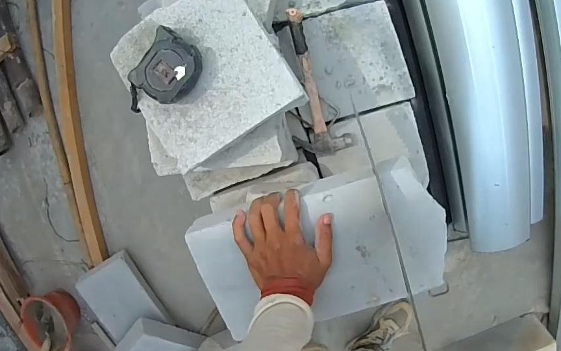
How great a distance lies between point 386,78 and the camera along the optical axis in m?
0.710

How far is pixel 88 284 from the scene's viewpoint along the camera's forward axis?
1196 mm

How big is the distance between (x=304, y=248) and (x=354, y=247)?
0.079 meters

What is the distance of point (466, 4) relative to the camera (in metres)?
0.637

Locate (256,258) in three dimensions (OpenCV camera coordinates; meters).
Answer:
(-0.033, 0.114, 0.544)

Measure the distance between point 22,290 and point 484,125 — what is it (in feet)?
5.584

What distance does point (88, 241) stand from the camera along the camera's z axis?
4.052 ft

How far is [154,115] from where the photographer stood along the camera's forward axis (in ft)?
1.763

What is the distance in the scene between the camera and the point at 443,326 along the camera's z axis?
121.5 centimetres

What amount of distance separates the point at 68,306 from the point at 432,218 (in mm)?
1385

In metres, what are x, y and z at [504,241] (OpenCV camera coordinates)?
(0.596, 0.165, 0.937)

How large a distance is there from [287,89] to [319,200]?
0.510ft

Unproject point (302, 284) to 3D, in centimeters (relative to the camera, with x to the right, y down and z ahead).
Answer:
(2.9, 14.7, 52.8)

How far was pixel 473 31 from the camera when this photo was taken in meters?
0.660

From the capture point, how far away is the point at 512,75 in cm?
71.0

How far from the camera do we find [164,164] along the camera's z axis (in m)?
0.624

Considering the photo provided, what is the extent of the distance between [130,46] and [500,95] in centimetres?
69.3
